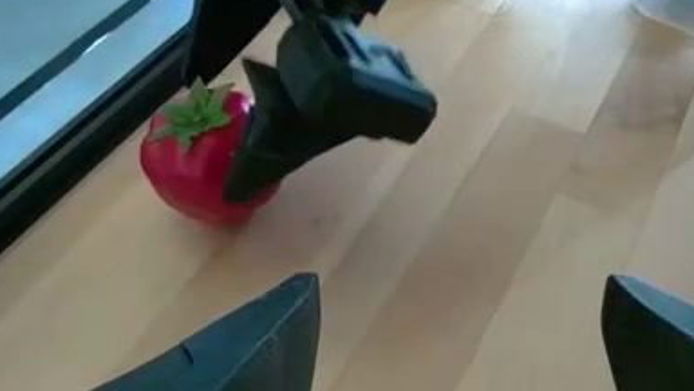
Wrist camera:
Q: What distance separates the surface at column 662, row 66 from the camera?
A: 0.358 m.
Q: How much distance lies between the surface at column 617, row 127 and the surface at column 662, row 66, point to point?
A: 0.067 m.
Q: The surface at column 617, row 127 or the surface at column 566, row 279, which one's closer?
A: The surface at column 566, row 279.
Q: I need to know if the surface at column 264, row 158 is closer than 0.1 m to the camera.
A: Nope.
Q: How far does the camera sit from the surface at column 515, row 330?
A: 0.265 m.
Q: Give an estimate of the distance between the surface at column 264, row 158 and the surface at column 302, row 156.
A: 0.017 m.
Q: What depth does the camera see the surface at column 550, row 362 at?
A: 0.254 m.
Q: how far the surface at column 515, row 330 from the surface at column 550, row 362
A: 0.021 m.
